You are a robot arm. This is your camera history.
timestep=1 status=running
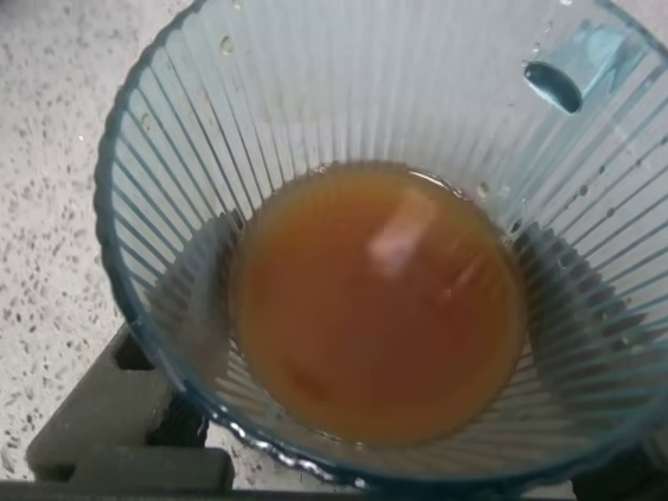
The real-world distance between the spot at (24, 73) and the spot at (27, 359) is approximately 6 inches.
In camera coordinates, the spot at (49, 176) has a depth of 8 inches.
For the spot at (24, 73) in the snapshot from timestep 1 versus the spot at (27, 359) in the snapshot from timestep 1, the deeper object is the spot at (24, 73) in the snapshot from timestep 1.
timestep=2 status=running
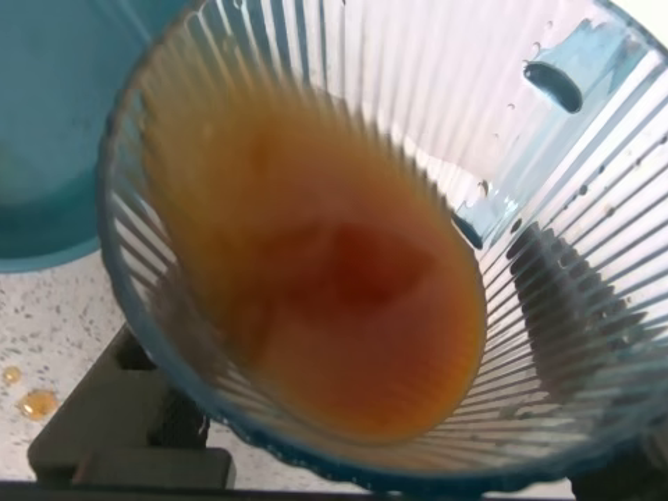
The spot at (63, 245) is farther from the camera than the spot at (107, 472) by 5 inches.
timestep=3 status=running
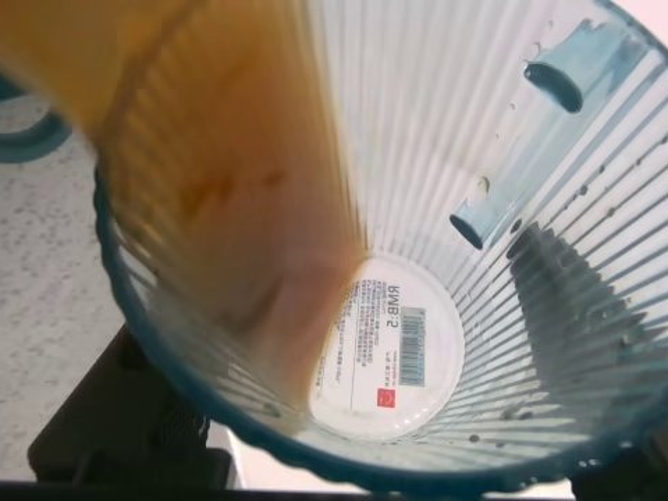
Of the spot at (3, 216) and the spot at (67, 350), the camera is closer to the spot at (3, 216).
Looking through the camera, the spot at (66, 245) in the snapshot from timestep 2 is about 7 inches away.
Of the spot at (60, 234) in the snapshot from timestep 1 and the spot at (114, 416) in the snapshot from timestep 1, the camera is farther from the spot at (60, 234) in the snapshot from timestep 1.
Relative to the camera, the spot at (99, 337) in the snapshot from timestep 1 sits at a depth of 7 inches.
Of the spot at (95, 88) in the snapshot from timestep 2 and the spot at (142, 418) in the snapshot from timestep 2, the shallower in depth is the spot at (142, 418) in the snapshot from timestep 2.
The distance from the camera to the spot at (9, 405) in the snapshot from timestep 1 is 6 inches.
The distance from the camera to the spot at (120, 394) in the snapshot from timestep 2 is 3 inches.
